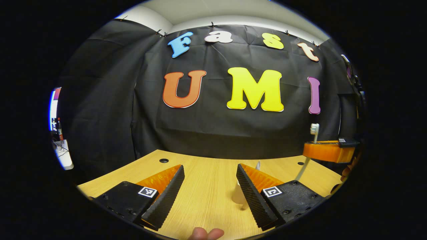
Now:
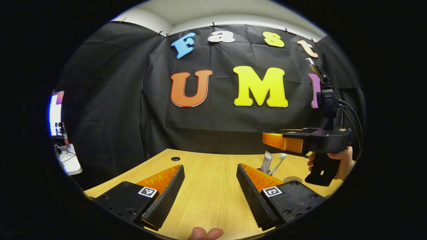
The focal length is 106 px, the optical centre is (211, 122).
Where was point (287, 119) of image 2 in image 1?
[282, 124]
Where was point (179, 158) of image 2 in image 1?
[168, 160]
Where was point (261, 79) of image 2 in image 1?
[257, 81]
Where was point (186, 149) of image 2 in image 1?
[175, 151]
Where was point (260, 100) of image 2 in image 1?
[254, 104]
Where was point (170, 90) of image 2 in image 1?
[162, 90]
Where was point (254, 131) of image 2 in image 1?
[246, 135]
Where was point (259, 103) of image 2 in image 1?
[253, 107]
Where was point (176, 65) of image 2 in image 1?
[171, 64]
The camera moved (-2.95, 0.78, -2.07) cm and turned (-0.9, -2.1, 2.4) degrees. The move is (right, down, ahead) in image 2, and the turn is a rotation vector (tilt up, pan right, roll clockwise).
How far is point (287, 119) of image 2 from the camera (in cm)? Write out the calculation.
Same point in image 1: (282, 124)
Lens distortion: too large to triangulate
Depth ≈ 54.2 cm
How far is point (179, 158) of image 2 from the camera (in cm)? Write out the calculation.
Same point in image 1: (168, 160)
Lens distortion: too large to triangulate
Depth ≈ 50.0 cm
